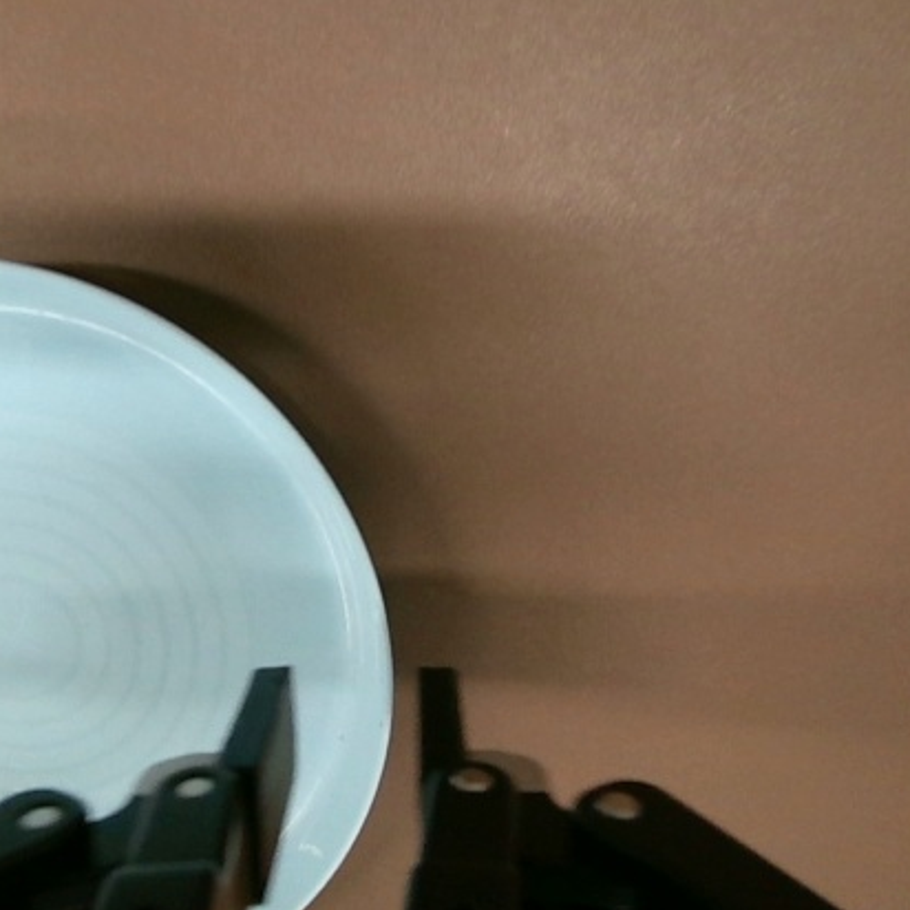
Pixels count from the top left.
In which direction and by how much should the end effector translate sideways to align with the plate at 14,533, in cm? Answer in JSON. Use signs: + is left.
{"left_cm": 7.1}
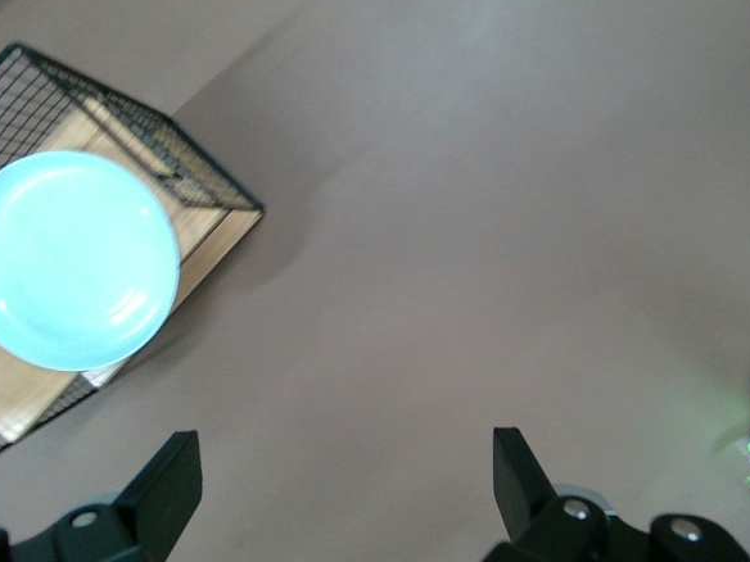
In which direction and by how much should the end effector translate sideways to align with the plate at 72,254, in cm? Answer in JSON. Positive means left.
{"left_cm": 25.0}
